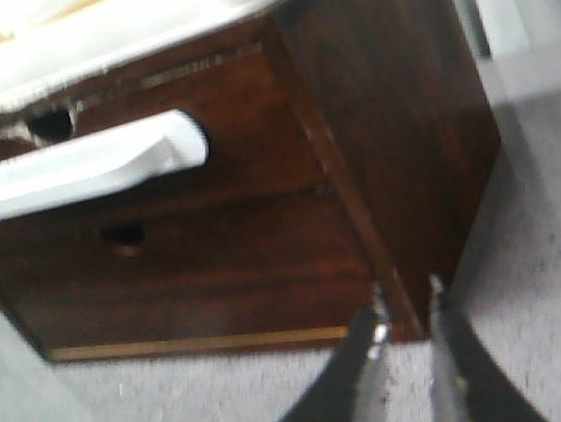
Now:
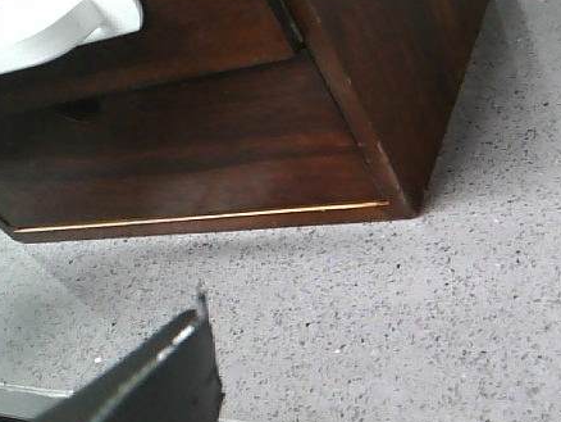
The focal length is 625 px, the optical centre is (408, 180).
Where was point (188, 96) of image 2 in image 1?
[229, 224]
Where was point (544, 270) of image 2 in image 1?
[552, 392]
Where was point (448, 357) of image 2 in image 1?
out of view
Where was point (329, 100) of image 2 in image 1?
[354, 227]
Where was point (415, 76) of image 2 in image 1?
[431, 210]
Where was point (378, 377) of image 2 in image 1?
out of view
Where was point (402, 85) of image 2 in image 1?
[420, 217]
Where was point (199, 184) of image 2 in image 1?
[228, 307]
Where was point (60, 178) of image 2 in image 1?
[100, 302]
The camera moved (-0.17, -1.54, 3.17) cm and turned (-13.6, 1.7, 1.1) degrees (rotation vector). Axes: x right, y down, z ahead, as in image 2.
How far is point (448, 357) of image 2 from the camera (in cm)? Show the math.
Match in image 1: out of view, so can't triangulate
Estimated depth: about 27.8 cm
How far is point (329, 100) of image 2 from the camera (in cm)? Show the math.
Match in image 1: (354, 227)
Lens distortion: small
With the camera's turn undone = (354, 227) rotated by (13.6, -1.7, -1.1) degrees = (334, 79)
Shift in y = 79 - 100 = -21 px
Pixels from centre = 79 - 180 = -101 px
Depth = (focal length * move down - pixels from centre * move ahead) / shift = (625 * (-1.54) - (-101) * 3.17) / (-21) = (-962.5 - (-320.17)) / (-21) = -642.33 / (-21) = 30.6 cm
